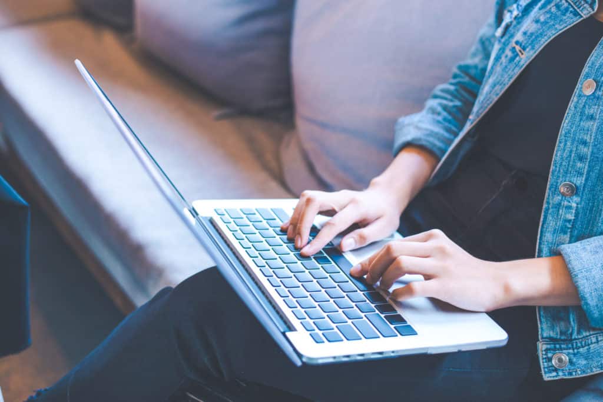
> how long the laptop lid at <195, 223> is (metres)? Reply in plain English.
At its longest, the laptop lid at <195, 223> measures roughly 0.359 m.
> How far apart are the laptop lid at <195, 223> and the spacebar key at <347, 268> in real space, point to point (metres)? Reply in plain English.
The distance of the laptop lid at <195, 223> from the spacebar key at <347, 268> is about 0.162 m.
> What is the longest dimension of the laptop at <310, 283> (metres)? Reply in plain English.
The longest measurement of the laptop at <310, 283> is around 0.482 m.
